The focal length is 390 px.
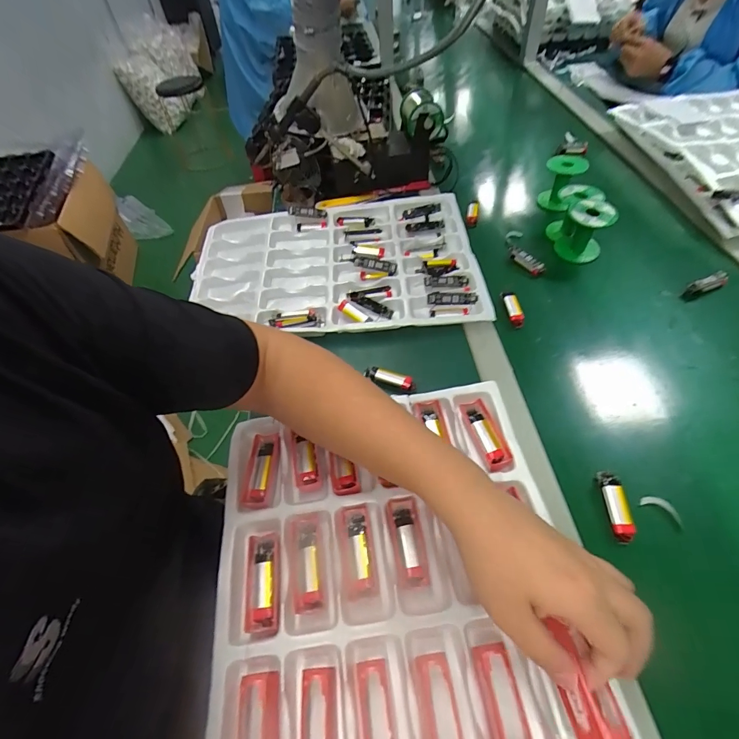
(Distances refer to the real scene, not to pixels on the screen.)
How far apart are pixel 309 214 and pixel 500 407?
0.499 metres

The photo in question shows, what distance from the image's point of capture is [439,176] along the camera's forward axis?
887 millimetres

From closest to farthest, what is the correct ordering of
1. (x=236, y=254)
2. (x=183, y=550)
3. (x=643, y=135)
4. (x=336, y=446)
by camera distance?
(x=336, y=446)
(x=183, y=550)
(x=236, y=254)
(x=643, y=135)

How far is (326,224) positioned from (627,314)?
1.705 ft

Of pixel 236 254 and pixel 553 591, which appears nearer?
pixel 553 591

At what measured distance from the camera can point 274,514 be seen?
39.4 cm

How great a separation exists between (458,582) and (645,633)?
135mm

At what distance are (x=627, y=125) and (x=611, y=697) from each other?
106.9 centimetres

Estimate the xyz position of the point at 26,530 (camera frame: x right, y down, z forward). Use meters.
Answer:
(-0.322, 0.151, 0.370)

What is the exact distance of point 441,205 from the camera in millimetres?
706

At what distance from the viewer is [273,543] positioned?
0.381 metres

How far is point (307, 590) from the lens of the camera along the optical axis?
0.352 metres

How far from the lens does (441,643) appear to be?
0.331 metres

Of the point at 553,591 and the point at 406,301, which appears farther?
the point at 406,301

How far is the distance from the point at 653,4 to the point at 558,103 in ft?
1.340

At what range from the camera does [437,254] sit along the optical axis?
661mm

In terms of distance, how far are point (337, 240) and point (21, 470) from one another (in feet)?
1.963

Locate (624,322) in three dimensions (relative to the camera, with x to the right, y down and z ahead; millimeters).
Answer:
(368, -68, 569)

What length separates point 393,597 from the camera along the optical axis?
0.345m

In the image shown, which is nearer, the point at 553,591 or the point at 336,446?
the point at 553,591

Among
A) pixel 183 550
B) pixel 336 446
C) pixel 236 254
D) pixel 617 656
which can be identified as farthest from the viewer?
pixel 236 254

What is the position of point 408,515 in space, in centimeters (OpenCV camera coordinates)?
(3.8, 14.5, 39.1)

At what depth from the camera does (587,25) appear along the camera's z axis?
1.304m
